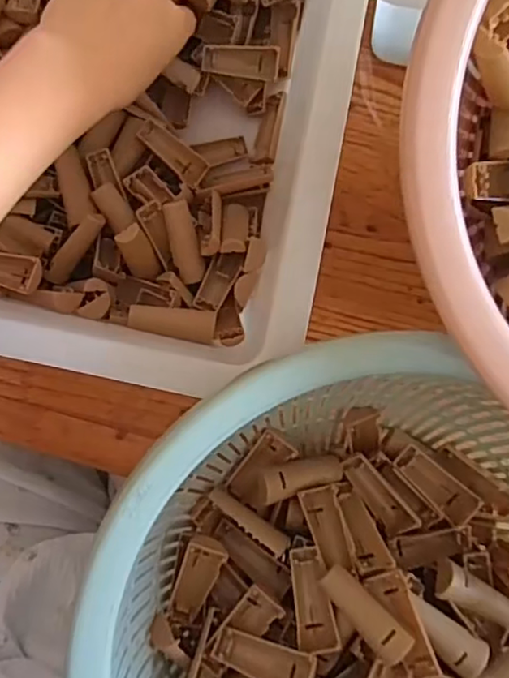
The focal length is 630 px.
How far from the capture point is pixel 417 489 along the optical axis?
14.45 inches

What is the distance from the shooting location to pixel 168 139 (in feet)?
1.270

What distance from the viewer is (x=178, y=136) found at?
15.76 inches

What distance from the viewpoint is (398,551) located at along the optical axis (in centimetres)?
37.8

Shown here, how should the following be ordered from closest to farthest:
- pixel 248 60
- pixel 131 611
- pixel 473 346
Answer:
pixel 473 346, pixel 131 611, pixel 248 60

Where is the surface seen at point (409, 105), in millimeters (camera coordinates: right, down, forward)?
(55, -86, 228)

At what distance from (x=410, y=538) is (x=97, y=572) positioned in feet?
0.631

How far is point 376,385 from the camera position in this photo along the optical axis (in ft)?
1.329

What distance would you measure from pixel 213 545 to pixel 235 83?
0.291 metres

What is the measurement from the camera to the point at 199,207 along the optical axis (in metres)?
0.391

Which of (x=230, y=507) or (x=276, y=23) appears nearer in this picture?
(x=230, y=507)

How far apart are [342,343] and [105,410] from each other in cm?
20.1

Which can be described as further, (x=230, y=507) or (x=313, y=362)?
(x=230, y=507)

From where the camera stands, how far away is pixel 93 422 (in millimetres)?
413

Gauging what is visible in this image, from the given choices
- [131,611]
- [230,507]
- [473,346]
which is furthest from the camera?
[230,507]

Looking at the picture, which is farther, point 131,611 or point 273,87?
point 273,87

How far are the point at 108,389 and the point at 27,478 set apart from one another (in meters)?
0.103

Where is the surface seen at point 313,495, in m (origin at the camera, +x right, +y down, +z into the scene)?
(0.031, 0.085, 0.360)

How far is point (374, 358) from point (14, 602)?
0.933ft

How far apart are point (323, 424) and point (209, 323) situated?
0.090m

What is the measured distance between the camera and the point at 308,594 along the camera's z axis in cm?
34.1

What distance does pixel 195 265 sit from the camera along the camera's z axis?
370mm

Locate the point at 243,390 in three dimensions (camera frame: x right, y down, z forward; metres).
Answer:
(-0.006, 0.021, 0.271)
